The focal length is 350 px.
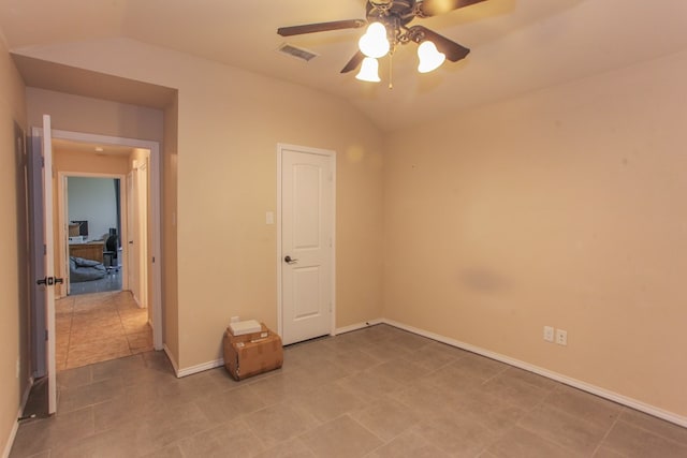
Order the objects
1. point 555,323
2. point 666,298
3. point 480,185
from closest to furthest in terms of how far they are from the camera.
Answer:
point 666,298, point 555,323, point 480,185

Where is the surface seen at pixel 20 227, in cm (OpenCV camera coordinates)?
(-242, -1, 262)

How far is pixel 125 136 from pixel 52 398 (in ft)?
7.48

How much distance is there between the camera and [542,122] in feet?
10.0

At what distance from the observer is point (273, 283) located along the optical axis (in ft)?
11.8

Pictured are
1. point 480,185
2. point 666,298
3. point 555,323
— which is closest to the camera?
point 666,298

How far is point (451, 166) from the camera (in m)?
3.79

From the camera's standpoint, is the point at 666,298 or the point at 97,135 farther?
the point at 97,135

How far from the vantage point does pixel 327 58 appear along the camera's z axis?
120 inches

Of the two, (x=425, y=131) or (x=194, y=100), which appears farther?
(x=425, y=131)

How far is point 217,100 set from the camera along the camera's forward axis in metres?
3.15

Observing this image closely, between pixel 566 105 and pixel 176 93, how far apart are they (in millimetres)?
3285

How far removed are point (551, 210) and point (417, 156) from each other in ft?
5.32

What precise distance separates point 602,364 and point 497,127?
221 cm

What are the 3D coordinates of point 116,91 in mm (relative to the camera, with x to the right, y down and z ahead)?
(-1964, -1189, 3020)

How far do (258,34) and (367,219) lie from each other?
2436 mm

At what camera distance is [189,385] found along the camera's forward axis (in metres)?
2.91

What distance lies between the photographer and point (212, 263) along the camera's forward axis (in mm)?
3176

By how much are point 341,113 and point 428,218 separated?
1.59 m

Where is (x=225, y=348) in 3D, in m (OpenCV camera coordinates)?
(-1.07, 1.09, 3.18)

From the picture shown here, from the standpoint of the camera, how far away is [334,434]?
227 centimetres

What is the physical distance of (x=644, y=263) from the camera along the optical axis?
2537mm

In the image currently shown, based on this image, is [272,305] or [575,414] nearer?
[575,414]
